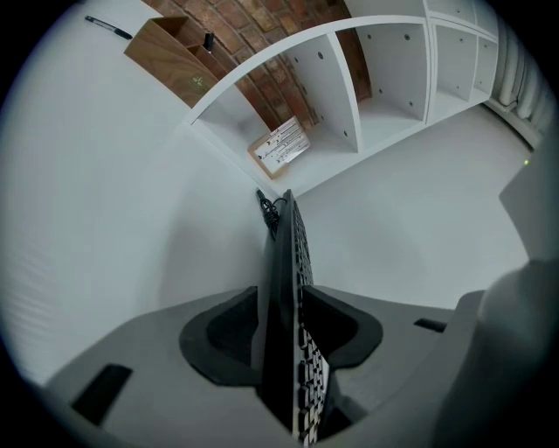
distance from the surface at (173, 152) to the surface at (269, 215) ... 0.16 m.
the surface at (196, 122) distance to camera ... 0.15 m.
shallower of the surface at (224, 227) and the surface at (395, 242) ... The surface at (224, 227).
the surface at (173, 152) depth value ... 0.11 m.
excess range of the surface at (257, 176) relative to the surface at (269, 215) ... 0.06 m.
distance camera to the surface at (238, 112) ... 0.31 m.
